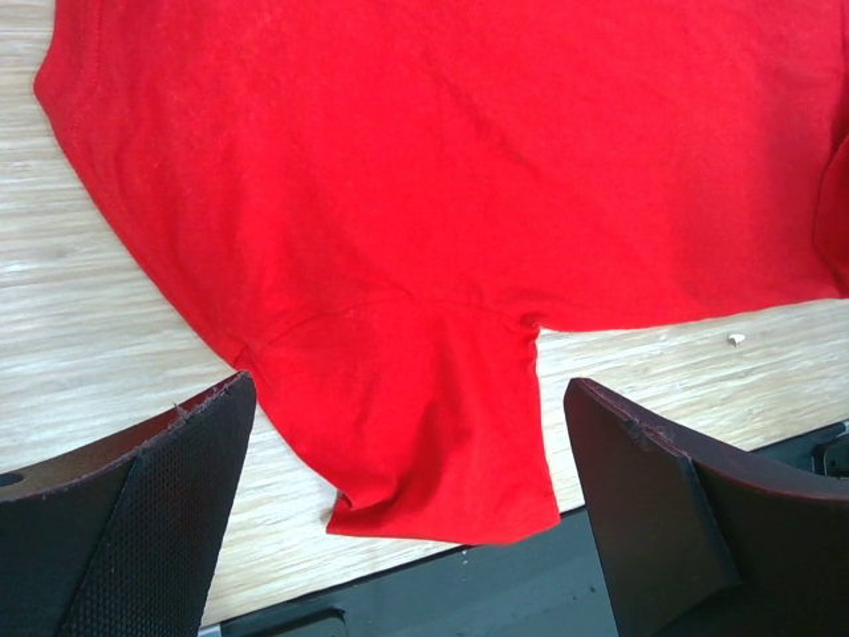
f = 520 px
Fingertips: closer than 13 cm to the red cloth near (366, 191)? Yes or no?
No.
